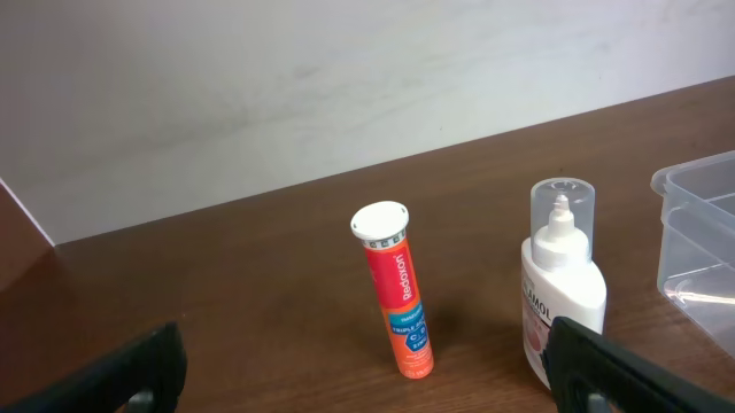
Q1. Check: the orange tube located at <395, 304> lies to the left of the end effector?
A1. no

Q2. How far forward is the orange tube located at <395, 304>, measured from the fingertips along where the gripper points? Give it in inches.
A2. 4.5 in

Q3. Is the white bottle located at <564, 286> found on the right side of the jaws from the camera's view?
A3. yes

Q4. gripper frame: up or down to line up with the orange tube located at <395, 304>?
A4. down

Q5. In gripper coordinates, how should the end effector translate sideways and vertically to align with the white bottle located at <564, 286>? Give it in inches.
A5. right 4.2 in and down 2.1 in

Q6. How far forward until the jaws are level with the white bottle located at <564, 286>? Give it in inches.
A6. 3.5 in

